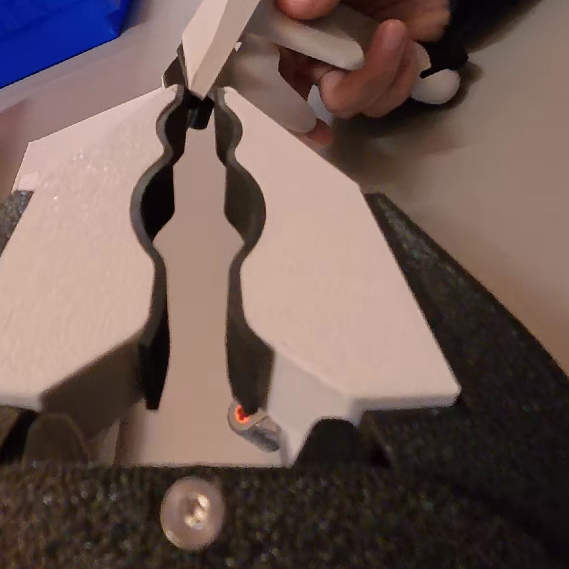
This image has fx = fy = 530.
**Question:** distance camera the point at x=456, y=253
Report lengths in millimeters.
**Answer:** 225

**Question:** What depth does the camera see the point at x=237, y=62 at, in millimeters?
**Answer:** 196

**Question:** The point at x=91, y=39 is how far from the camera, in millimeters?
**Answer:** 409

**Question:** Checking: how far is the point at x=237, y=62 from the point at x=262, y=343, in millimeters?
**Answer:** 155

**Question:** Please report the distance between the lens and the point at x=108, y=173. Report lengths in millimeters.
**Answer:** 95

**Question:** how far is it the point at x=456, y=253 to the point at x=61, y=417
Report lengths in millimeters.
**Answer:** 187

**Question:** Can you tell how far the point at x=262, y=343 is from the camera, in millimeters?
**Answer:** 75

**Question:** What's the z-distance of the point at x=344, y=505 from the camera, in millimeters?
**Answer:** 59

